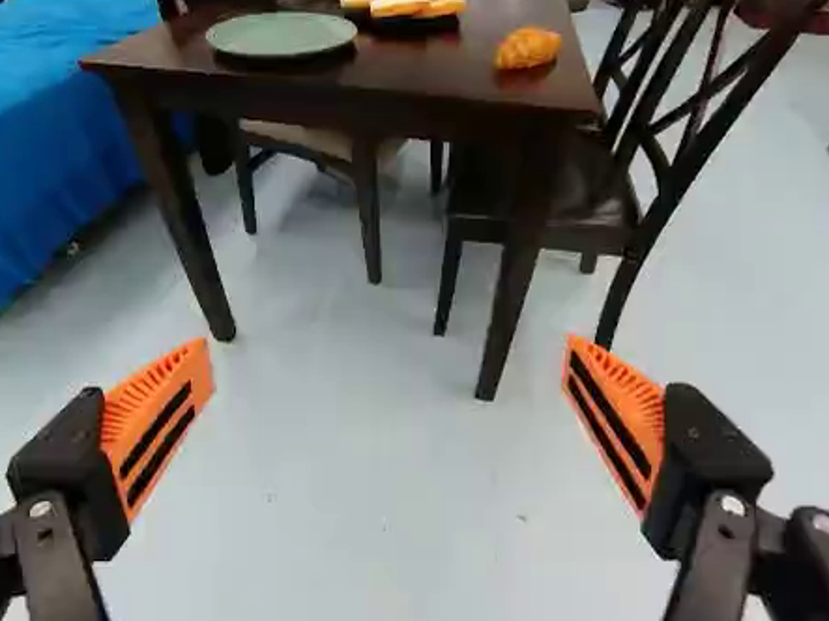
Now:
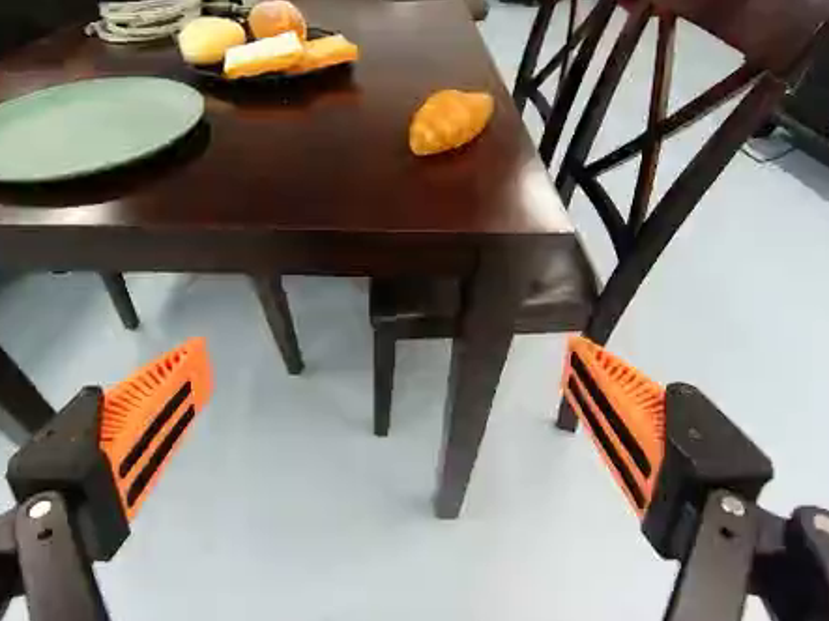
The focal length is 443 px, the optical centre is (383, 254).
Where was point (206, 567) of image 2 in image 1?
[294, 395]
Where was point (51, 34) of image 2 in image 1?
out of view
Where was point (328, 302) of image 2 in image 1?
[411, 234]
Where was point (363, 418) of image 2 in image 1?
[426, 318]
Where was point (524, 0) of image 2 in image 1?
[631, 3]
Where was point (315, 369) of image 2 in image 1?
[390, 282]
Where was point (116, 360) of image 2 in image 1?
[237, 253]
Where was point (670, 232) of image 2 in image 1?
[702, 159]
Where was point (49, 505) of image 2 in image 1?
on the gripper
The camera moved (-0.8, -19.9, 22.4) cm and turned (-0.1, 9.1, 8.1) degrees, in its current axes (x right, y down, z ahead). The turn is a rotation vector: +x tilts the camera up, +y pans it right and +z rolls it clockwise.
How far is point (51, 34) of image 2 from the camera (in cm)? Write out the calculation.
In image 1: out of view, so can't triangulate
Estimated depth: about 78.3 cm
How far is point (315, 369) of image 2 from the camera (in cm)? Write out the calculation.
In image 1: (390, 282)
Lens distortion: small
Without the rotation = (390, 282) rotated by (0.1, -9.1, -8.1) degrees = (323, 285)
Shift in y = 285 - 369 = -84 px
Pixels from centre = 285 - 254 = 31 px
Depth = (focal length * move down - pixels from centre * move ahead) / shift = (443 * (-19.9) - 31 * 22.4) / (-84) = (-8815.7 - 694.4) / (-84) = -9510.1 / (-84) = 113.2 cm
